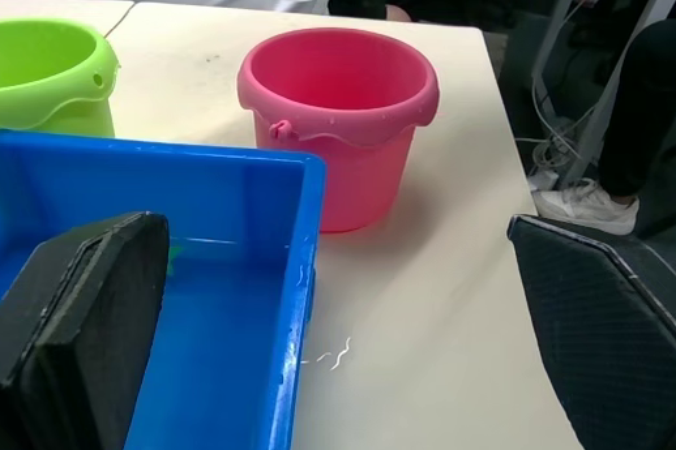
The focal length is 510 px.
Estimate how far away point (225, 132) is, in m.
0.385
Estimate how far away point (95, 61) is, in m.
0.278
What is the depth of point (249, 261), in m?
0.279
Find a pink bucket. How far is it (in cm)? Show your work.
Position in the image: (345, 95)
Opposite edges: (289, 32), (400, 179)
Size in pixels = sqrt((400 - 289)**2 + (179 - 32)**2) = 184 px
Real size ~ 11.6 cm
Depth = focal length * real size / size in pixels = 510 * 11.6 / 184 = 32.2 cm
